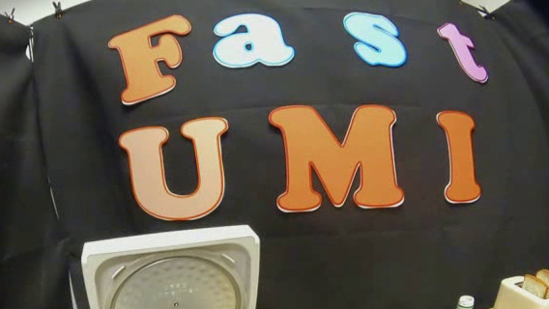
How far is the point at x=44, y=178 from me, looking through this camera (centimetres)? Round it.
It's roughly 77cm from the lens.
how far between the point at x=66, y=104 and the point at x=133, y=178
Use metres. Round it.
Best guess: 0.39m.
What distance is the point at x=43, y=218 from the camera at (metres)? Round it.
Its depth is about 0.71m.
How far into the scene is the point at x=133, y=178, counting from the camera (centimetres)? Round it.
Estimated at 82cm.
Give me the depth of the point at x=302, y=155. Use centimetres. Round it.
That's 81cm.
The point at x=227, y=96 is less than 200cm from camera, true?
Yes.
